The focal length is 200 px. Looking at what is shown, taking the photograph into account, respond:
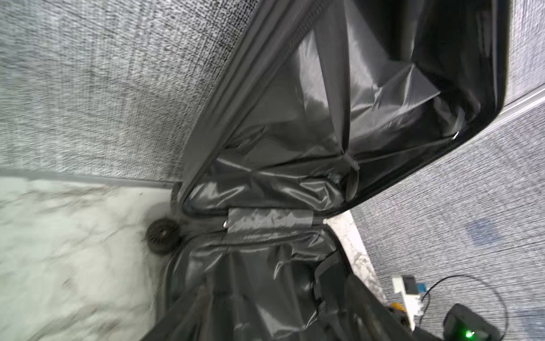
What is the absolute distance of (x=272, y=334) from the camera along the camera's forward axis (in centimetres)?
38.4

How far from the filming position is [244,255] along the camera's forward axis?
413 mm

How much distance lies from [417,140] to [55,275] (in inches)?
22.19

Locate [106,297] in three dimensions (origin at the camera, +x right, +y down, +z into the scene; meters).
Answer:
(-0.242, 0.173, 0.288)

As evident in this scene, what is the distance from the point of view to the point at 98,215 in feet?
1.077

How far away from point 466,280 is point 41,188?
3.461ft

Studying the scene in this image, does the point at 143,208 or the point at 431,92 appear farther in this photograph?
the point at 143,208

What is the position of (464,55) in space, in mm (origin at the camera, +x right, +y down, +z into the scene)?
(224, -127, 231)

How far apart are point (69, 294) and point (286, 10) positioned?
412 mm

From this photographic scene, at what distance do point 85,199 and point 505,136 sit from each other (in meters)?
1.055

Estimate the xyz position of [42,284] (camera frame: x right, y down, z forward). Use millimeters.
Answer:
(-301, 139, 258)

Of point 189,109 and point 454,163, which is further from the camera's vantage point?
point 454,163

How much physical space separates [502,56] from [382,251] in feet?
2.442

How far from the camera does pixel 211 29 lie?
26.4 cm

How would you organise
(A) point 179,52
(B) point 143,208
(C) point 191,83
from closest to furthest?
(A) point 179,52 → (C) point 191,83 → (B) point 143,208

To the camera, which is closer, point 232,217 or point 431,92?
point 431,92

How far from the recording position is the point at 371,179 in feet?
1.332

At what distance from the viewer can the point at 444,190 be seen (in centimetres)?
67.6

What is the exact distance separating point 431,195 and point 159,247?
84.0cm

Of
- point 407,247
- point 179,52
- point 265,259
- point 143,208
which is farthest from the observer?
point 407,247

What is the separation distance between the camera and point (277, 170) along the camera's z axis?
0.401m

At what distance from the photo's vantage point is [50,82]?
0.804ft

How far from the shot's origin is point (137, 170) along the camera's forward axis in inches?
15.24
